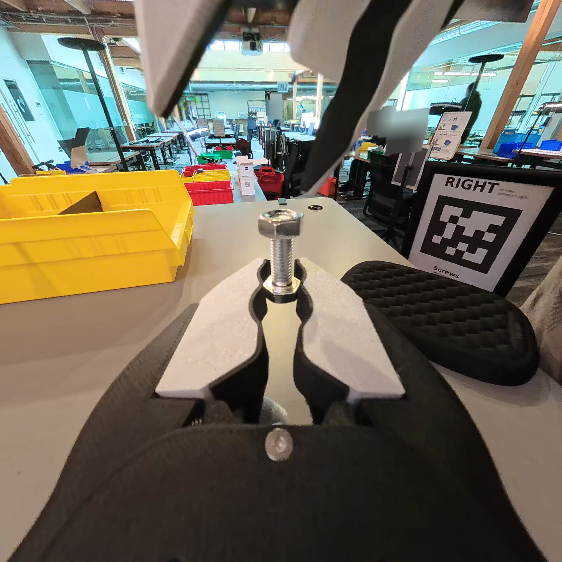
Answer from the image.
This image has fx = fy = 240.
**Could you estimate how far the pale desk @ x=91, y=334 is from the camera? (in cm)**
24.0 cm

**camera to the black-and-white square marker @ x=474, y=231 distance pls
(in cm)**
52.7 cm

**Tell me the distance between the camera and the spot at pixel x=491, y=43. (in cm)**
430.7 cm

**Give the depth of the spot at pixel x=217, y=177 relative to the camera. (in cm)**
200.4 cm

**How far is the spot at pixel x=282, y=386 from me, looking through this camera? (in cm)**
19.2 cm

